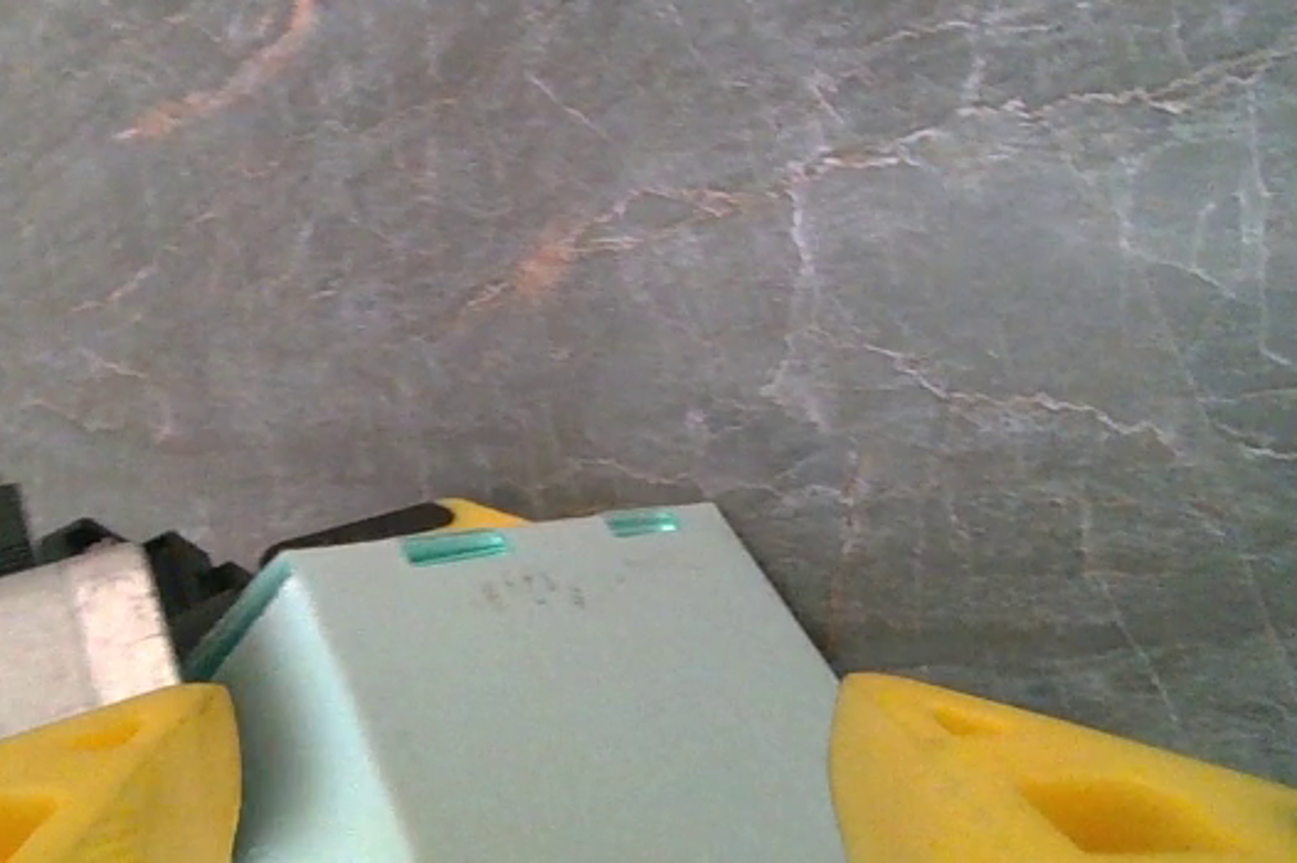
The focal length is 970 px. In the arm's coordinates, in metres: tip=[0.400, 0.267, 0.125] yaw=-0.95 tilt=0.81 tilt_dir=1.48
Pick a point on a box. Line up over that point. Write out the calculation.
Box: pixel (565, 768)
Spot straight below the gripper: (886, 574)
Error right in the image ≈ -0.010 m
Error up in the image ≈ -0.012 m
Image right, in the arm's axes = (cos(yaw), sin(yaw)) = (cos(-0.95), sin(-0.95)) = (0.582, -0.813)
Image up, in the arm's axes = (-sin(yaw), cos(yaw)) = (0.813, 0.582)
Move = error right × image right + error up × image up = -0.010 × (0.582, -0.813) + (-0.012) × (0.813, 0.582) = (-0.016, 0.001) m
Target = tip + move = (0.400, 0.267) + (-0.016, 0.001) = (0.384, 0.268) m
Length of the move = √((-0.016)² + 0.001²) = 0.016 m
Lined up already (within 0.02 m)? 0.016 < 0.02, so yes
